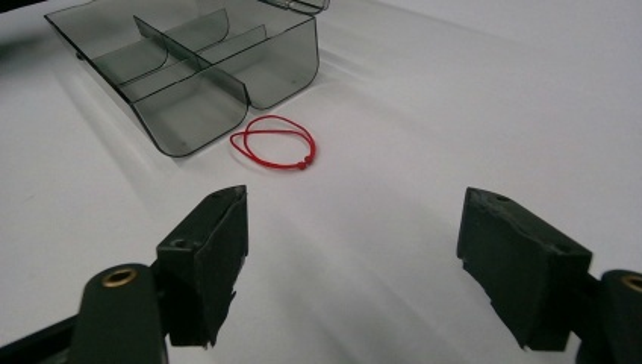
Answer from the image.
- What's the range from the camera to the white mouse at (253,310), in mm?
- Not in frame
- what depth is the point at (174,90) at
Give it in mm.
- 169mm
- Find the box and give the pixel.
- (190,114)
